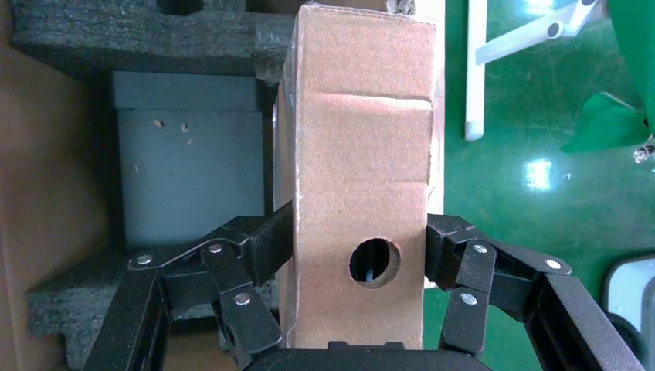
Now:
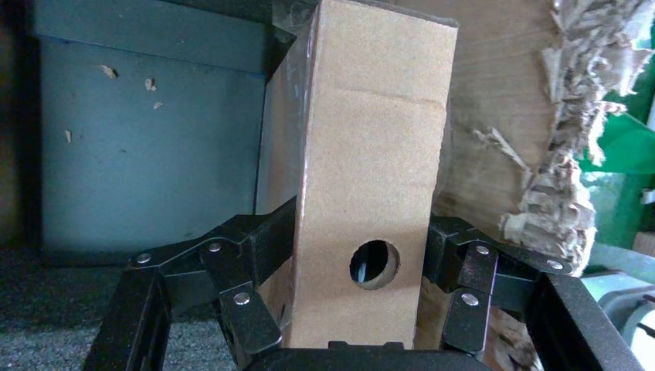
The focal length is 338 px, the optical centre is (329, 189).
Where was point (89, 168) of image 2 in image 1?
[150, 188]
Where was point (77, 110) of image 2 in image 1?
[140, 151]
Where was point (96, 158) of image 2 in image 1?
[154, 182]
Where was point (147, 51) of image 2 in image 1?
[181, 107]
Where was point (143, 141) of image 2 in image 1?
[183, 166]
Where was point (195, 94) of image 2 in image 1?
[214, 131]
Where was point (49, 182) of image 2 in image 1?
[127, 201]
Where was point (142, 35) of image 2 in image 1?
[177, 97]
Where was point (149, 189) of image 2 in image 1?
[190, 200]
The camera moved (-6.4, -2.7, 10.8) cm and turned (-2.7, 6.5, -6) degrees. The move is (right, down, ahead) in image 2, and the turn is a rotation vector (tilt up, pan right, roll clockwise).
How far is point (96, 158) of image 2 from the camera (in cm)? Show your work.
Match in image 1: (154, 182)
Lens distortion: small
With the camera's turn undone = (154, 182) rotated by (2.7, -6.5, 6) degrees = (104, 143)
Parallax in y = 143 − 158 = -15 px
Pixels from centre = 143 − 189 = -46 px
Depth = (focal length × move down − pixels from centre × move ahead) / parallax = (338 × (-2.7) − (-46) × 10.8) / (-15) = (-912.6 − (-496.8)) / (-15) = -415.8 / (-15) = 27.7 cm
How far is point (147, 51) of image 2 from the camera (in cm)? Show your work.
Match in image 1: (181, 107)
Lens distortion: small
With the camera's turn undone = (181, 107) rotated by (2.7, -6.5, 6) degrees = (141, 66)
Parallax in y = 66 − 51 = 15 px
Pixels from centre = 66 − 189 = -123 px
Depth = (focal length × move down − pixels from centre × move ahead) / parallax = (338 × (-2.7) − (-123) × 10.8) / 15 = (-912.6 − (-1328.4)) / 15 = 415.8 / 15 = 27.7 cm
